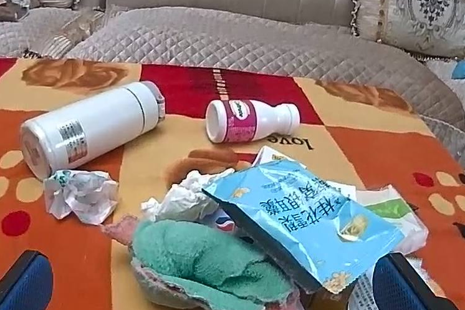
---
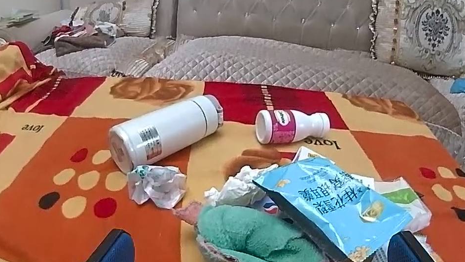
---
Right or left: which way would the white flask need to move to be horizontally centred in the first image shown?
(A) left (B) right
(B) right

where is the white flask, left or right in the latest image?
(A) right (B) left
(B) left

